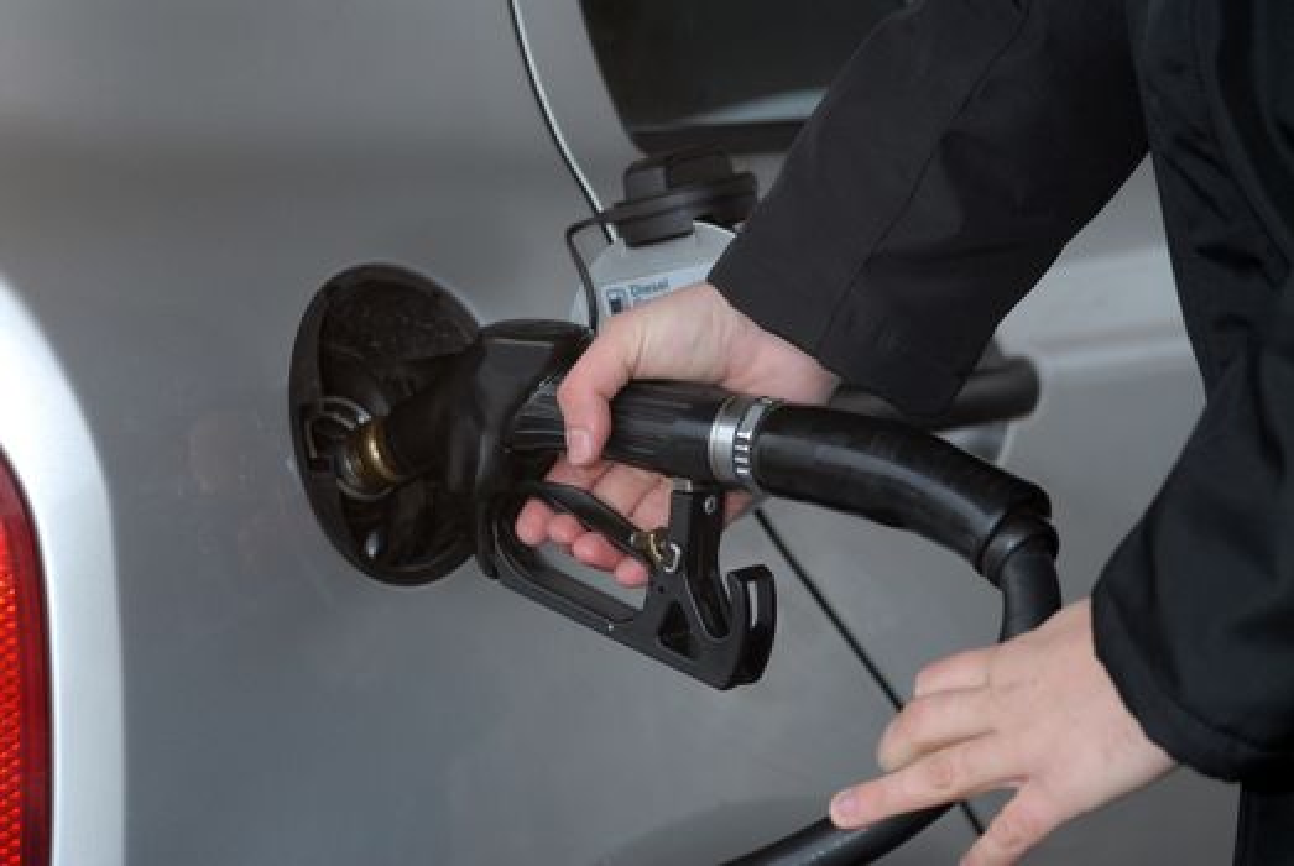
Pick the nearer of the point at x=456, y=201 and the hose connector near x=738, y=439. the hose connector near x=738, y=439
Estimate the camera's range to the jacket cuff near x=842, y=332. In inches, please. 60.8 in
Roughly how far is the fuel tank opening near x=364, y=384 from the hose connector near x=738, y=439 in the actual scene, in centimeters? 29.3 cm
